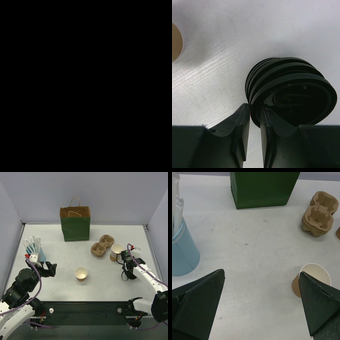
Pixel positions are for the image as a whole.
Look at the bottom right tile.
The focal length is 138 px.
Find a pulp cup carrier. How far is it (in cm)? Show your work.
Pixel: (319, 214)
Endpoints: (307, 208), (333, 220)
Span in the image = sqrt((333 - 307)**2 + (220 - 208)**2) = 29 px
Physical span ~ 10.3 cm
Depth = focal length * physical span / span in the image = 138 * 10.3 / 29 = 49.0 cm
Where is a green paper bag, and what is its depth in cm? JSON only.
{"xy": [263, 189], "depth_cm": 46.8}
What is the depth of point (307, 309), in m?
0.12
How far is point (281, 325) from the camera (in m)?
0.37
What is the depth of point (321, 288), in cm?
9.4
